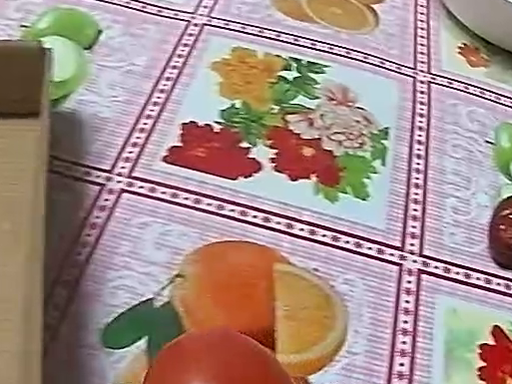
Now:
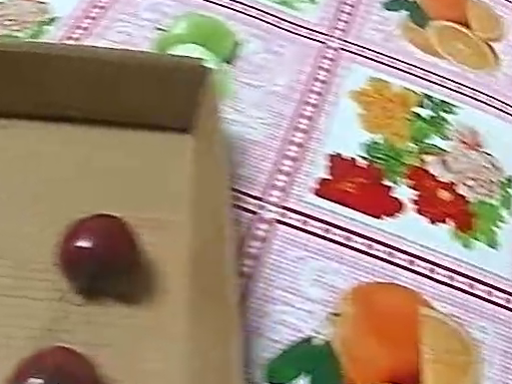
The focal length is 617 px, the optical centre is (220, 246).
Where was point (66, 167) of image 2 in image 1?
out of view
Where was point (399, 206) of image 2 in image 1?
[257, 166]
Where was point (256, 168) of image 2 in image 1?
[106, 142]
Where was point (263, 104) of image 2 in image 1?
[120, 83]
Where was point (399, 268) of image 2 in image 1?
[254, 226]
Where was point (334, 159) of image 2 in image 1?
[188, 126]
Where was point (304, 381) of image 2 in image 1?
[142, 343]
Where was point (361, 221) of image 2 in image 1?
[214, 184]
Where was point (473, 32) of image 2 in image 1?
out of view
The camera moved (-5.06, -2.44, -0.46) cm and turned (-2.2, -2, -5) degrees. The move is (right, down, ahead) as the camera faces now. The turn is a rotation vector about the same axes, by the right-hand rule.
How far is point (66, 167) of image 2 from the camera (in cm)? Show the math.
Match in image 1: out of view, so can't triangulate
Depth by eye ~ 24.1 cm
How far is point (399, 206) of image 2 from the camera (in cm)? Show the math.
Match in image 1: (257, 166)
Lens distortion: too large to triangulate
Depth by eye ~ 25.9 cm
